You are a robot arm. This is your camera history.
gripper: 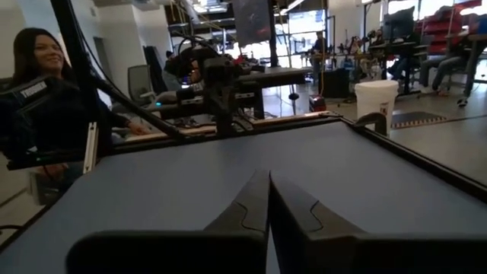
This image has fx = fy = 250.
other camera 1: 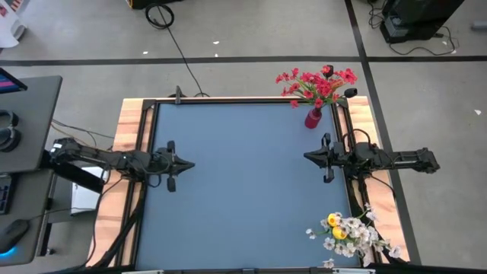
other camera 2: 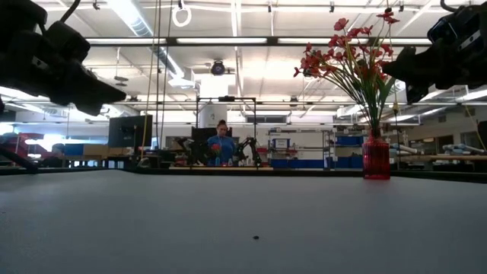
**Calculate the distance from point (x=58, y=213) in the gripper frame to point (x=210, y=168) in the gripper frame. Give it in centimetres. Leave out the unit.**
30.0

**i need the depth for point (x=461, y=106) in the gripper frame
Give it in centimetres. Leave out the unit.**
360.1

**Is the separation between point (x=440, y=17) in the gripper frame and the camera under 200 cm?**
no

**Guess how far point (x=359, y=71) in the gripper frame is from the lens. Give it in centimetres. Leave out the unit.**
459.9

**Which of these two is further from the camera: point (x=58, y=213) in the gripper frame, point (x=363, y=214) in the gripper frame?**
point (x=58, y=213) in the gripper frame

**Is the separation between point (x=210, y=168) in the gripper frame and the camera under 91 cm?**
yes

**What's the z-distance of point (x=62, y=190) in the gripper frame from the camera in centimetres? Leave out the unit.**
56.1

